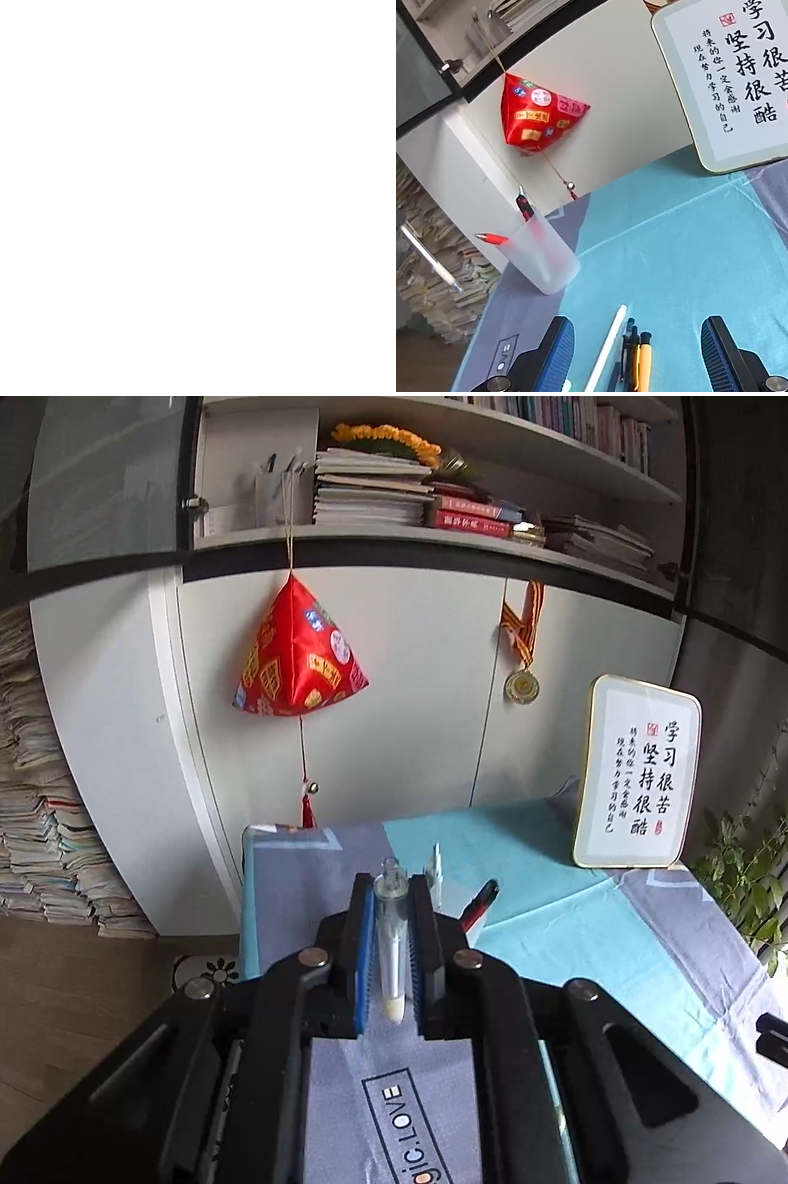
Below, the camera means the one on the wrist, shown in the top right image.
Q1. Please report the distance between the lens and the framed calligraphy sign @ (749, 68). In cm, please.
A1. about 31.7 centimeters

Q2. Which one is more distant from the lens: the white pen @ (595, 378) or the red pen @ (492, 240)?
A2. the red pen

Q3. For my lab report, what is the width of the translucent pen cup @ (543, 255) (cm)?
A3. about 6.5 centimeters

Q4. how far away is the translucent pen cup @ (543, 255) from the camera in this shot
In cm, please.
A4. about 36.5 centimeters

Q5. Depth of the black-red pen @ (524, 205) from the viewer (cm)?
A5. about 34.1 centimeters

